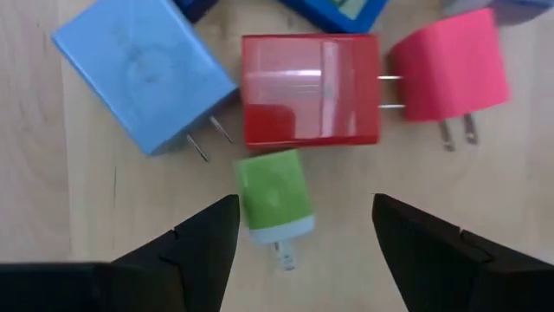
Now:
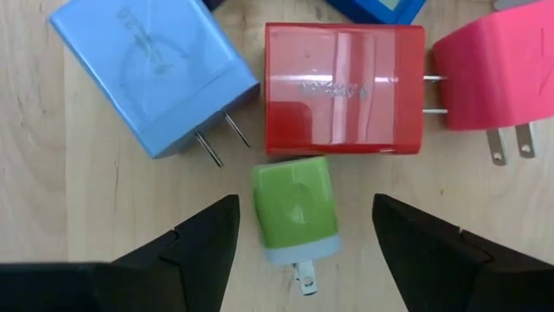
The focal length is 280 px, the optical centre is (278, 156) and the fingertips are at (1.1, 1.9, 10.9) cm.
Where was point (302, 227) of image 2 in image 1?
[281, 209]
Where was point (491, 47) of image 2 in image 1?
[434, 51]
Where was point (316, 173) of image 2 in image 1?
[291, 164]
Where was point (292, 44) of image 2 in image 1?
[266, 53]
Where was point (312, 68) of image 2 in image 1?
[285, 73]
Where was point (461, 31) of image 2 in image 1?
[410, 38]
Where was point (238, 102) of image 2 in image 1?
[220, 105]
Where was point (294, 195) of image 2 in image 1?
[272, 183]
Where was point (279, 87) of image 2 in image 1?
[256, 91]
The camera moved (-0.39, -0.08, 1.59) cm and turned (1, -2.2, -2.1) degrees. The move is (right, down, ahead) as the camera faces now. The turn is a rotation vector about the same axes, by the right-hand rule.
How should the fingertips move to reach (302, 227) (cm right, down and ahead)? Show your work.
Same point in image 1: (281, 209)
Lens distortion: small, but the parallax is too slight for a reliable depth
Depth ≈ 9.8 cm
Right of the camera = (x - centre x) · depth / focal length = (302 - 278) · 9.8 / 280 = 0.8 cm
Down from the camera = (y - centre y) · depth / focal length = (227 - 156) · 9.8 / 280 = 2.5 cm
Offset = (right, down, depth) - fingertips = (0.8, 2.5, 9.8) - (1.1, 1.9, 10.9) = (-0.3, 0.6, -1.1) cm
Between the fingers? yes
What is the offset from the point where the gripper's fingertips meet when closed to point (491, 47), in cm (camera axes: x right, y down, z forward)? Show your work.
Same point in image 1: (434, 51)
Lens distortion: small
With the camera's turn undone = (434, 51) rotated by (-1, 2.2, 2.1) degrees = (451, 60)
Disparity in x = 451 - 491 = -40 px
Pixels from centre = 451 - 278 = 173 px
Depth = (focal length · move right - pixels from centre · move ahead) / disparity = (280 · (-0.39) - 173 · 1.59) / (-40) = (-109.2 - 275.07) / (-40) = -384.27 / (-40) = 9.6 cm
Right of the camera = (x - centre x) · depth / focal length = (491 - 278) · 9.6 / 280 = 7.3 cm
Down from the camera = (y - centre y) · depth / focal length = (47 - 156) · 9.6 / 280 = -3.7 cm
Offset = (right, down, depth) - fingertips = (7.3, -3.7, 9.6) - (1.1, 1.9, 10.9) = (6.2, -5.6, -1.3) cm
Between the fingers? no
